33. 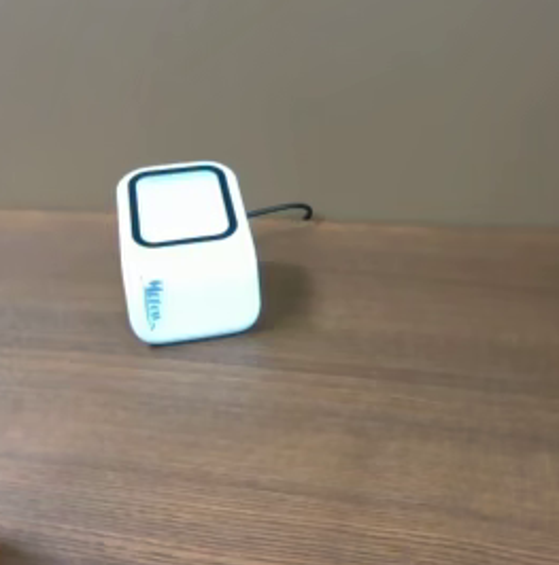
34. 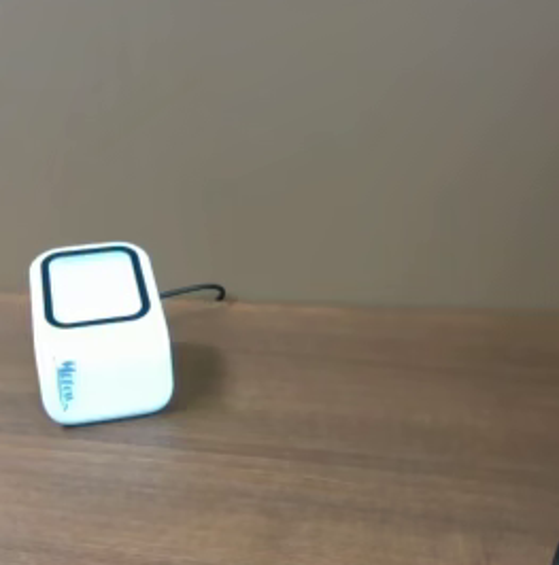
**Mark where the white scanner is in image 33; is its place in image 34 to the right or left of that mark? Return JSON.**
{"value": "left"}

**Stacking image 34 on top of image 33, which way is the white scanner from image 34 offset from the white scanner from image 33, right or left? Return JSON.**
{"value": "left"}

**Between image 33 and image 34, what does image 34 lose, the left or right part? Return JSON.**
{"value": "left"}

